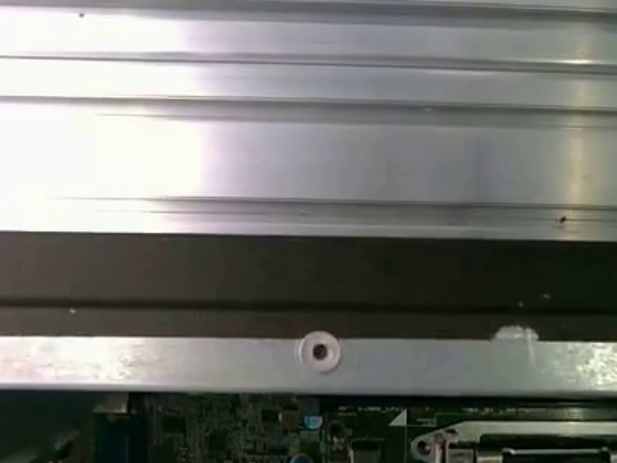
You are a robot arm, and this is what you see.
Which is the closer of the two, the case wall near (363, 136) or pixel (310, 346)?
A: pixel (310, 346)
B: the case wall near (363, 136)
A
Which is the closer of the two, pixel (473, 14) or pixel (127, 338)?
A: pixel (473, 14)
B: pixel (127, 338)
B
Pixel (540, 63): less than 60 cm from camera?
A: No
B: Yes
B
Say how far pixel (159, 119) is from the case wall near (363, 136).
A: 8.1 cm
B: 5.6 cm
A
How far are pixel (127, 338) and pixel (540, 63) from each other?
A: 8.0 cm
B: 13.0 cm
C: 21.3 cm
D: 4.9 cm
C
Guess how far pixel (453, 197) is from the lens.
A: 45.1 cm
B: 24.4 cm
B
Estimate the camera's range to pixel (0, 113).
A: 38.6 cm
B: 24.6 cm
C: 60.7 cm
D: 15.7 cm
B
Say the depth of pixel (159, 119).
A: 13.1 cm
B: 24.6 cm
B
